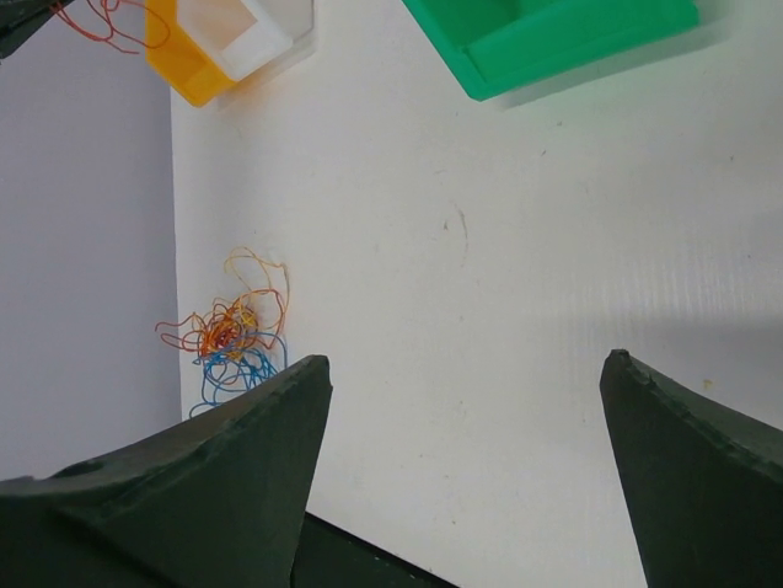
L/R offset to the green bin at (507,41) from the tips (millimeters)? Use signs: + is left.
-22

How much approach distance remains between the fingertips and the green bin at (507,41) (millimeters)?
164

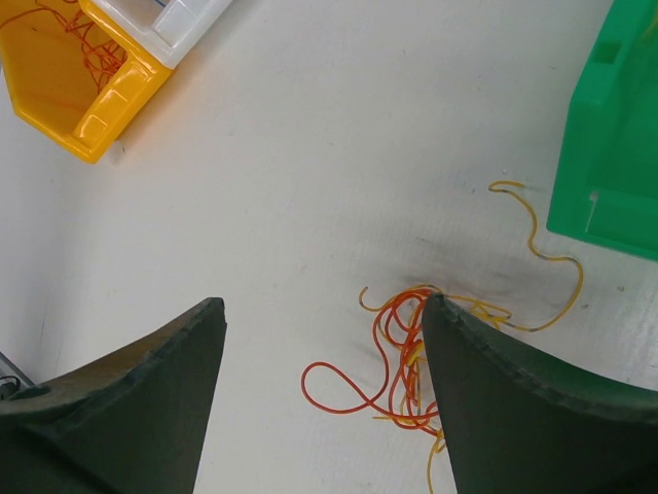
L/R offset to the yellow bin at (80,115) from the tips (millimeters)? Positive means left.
214

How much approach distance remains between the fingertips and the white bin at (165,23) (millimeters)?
243

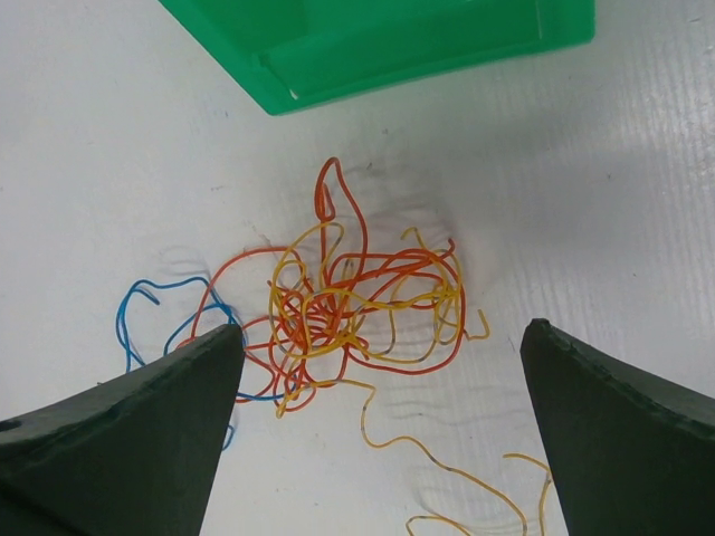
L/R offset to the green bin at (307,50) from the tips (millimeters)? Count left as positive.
26

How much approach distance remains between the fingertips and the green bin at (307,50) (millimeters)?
81

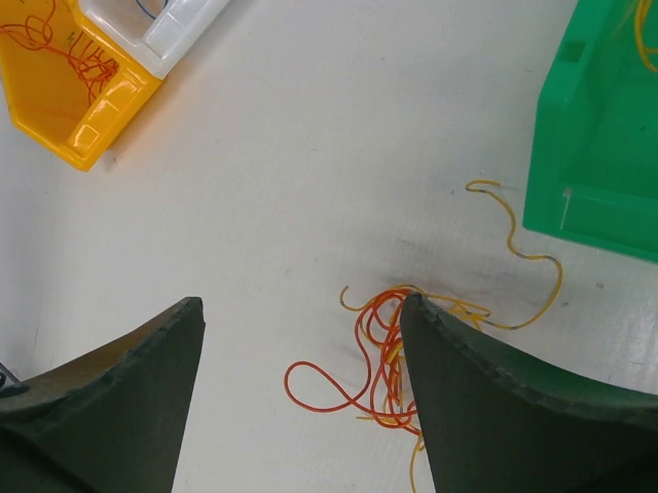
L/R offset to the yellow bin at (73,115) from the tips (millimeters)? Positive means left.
216

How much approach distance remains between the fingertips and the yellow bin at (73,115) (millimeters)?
277

